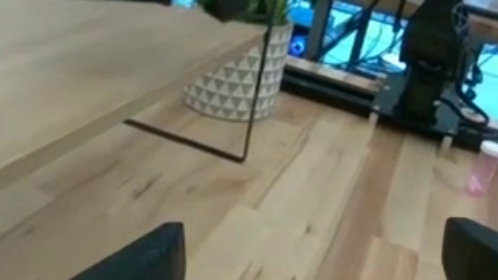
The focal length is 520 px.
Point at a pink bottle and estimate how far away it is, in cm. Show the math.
Pixel: (487, 164)
Opposite edges: (477, 195), (495, 142)
Span in the image = √((495 - 477)² + (195 - 142)²) = 56 px
Real span ≈ 6.8 cm
Depth = focal length × real span / span in the image = 520 × 6.8 / 56 = 63.1 cm
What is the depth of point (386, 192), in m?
0.583
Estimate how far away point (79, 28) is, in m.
0.396
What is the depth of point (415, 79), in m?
0.740
